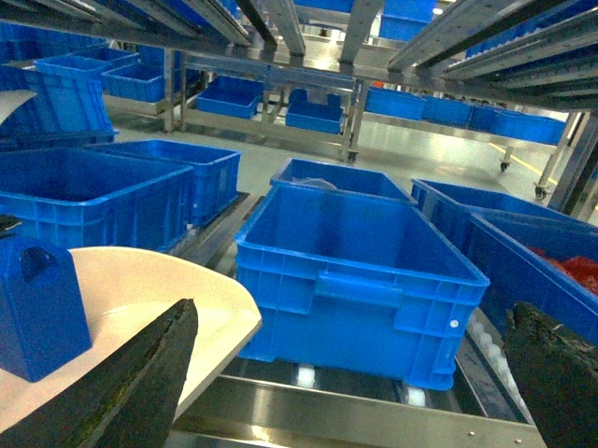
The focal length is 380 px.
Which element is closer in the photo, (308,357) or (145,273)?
(145,273)

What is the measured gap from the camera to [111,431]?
0.217ft

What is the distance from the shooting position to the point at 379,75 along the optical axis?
1087mm

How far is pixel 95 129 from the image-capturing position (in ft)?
3.78

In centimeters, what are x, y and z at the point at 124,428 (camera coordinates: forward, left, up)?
(7.0, 3.4, -3.7)

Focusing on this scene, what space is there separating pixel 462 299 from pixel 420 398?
14.9 centimetres

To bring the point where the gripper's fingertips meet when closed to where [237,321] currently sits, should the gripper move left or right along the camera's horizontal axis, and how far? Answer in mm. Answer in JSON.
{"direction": "left", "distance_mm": 66}

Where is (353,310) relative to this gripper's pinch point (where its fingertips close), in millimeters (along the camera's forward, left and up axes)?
(359, -51, -75)

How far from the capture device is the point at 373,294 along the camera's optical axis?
0.43 meters

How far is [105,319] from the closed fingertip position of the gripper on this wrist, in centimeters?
29.0

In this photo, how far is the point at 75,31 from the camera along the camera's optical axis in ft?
3.53

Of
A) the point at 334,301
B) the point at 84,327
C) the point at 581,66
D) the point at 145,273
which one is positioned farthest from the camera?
the point at 581,66

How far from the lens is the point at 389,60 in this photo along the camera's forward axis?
3.478 ft

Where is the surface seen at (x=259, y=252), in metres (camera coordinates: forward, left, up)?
(0.433, 0.053, -0.024)

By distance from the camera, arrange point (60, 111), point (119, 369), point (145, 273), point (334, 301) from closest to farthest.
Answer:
1. point (119, 369)
2. point (145, 273)
3. point (334, 301)
4. point (60, 111)

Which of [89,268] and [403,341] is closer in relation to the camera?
[89,268]

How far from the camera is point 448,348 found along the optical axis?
1.553 feet

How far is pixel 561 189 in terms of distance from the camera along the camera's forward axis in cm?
106.9

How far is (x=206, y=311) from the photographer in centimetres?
33.4

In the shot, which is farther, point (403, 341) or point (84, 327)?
point (403, 341)

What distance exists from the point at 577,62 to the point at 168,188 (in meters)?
0.83

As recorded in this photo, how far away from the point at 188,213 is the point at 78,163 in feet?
0.92

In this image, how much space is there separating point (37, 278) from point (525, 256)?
0.66 metres

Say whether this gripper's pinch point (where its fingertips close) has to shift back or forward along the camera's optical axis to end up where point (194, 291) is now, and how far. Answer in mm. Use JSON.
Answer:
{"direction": "forward", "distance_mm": 240}

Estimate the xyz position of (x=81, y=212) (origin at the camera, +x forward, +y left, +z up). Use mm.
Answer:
(491, 296, 26)

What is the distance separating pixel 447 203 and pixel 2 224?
89.5 cm

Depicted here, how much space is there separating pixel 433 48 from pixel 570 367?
822mm
